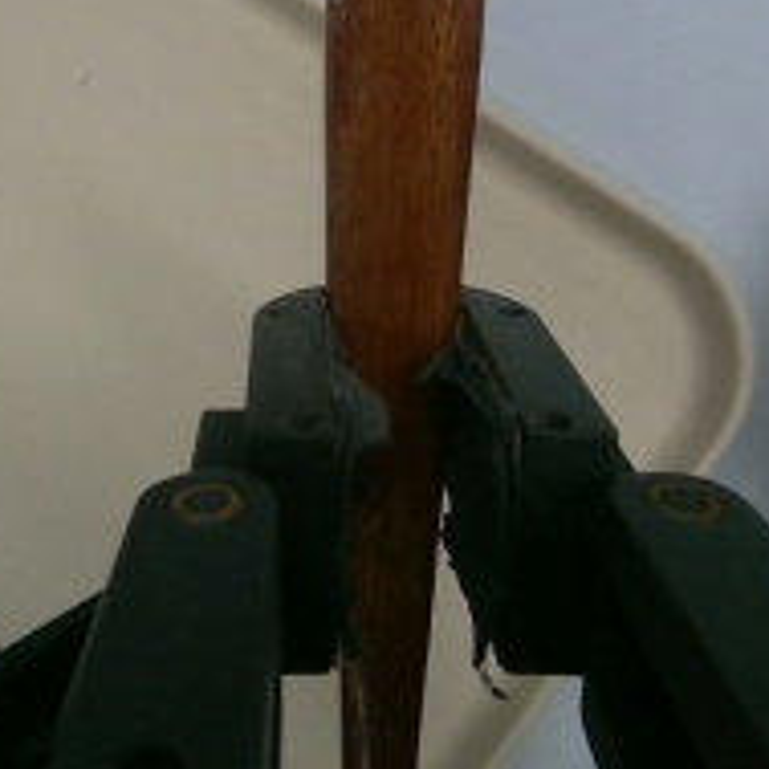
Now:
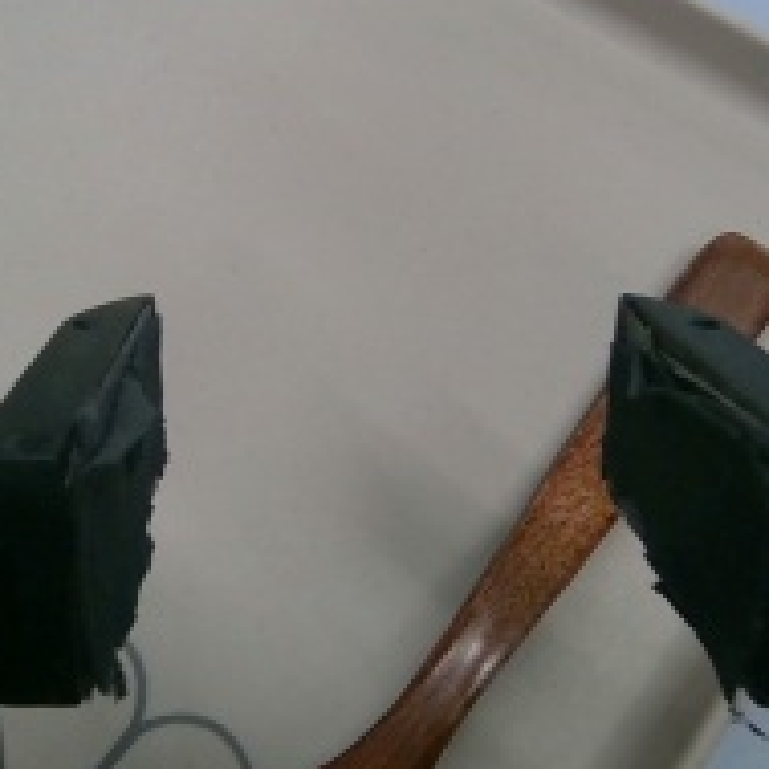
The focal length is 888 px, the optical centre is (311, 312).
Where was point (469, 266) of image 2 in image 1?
hidden
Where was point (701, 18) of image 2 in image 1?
[546, 155]
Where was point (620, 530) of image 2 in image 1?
[456, 607]
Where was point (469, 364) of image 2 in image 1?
hidden
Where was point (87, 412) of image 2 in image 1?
on the gripper
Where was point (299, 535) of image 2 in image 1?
hidden
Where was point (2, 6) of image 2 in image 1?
out of view
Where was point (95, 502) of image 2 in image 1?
on the gripper
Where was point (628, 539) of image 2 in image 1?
[462, 613]
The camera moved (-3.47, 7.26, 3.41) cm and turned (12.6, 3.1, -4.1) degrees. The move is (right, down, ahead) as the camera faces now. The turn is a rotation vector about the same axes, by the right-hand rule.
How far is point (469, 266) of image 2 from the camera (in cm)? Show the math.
In image 1: hidden, so can't triangulate
Estimated depth: about 16.5 cm
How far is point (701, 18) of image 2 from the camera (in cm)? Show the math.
In image 1: (546, 155)
Lens distortion: small
Corrected for the turn = (546, 155) rotated by (-12.6, -3.1, 4.1) degrees = (496, 368)
Shift in y = 368 - 18 = 350 px
Pixels from centre = 368 - 312 = 56 px
Depth = (focal length * move down - pixels from centre * move ahead) / shift = (888 * 7.26 - 56 * 3.41) / 350 = (6446.88 - 190.96) / 350 = 6255.92 / 350 = 17.9 cm
